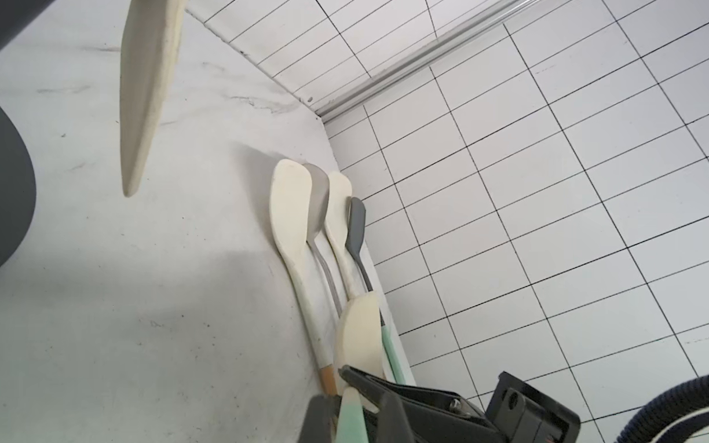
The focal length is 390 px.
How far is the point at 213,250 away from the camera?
34.8 centimetres

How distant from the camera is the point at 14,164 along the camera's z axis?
8.27 inches

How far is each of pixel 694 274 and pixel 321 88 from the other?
705 millimetres

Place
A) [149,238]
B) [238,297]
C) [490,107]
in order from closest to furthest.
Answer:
[149,238] < [238,297] < [490,107]

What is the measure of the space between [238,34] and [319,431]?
0.620m

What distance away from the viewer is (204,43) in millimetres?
477

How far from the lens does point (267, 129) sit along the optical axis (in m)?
0.559

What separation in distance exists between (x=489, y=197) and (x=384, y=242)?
0.220m

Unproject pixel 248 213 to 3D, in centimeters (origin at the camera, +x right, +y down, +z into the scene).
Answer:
(-11.7, -0.9, 42.4)

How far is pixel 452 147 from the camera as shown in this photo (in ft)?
2.580

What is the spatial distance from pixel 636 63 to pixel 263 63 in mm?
654

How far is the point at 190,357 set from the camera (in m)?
0.283

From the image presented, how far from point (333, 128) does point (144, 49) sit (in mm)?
770

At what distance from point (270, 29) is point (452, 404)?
565 millimetres

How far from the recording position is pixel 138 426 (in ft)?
0.758

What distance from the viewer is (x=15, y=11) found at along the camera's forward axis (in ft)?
0.411

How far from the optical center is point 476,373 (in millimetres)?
731

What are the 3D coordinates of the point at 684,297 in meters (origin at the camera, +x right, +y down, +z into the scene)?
(0.512, 0.109, 0.635)

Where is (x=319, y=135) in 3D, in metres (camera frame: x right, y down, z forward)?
(-0.071, -0.164, 0.779)

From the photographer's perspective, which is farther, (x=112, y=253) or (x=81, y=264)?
(x=112, y=253)

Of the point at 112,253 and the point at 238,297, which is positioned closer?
the point at 112,253

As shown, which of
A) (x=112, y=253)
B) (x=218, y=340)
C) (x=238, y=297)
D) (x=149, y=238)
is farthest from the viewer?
(x=238, y=297)

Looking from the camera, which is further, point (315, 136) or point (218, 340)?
point (315, 136)
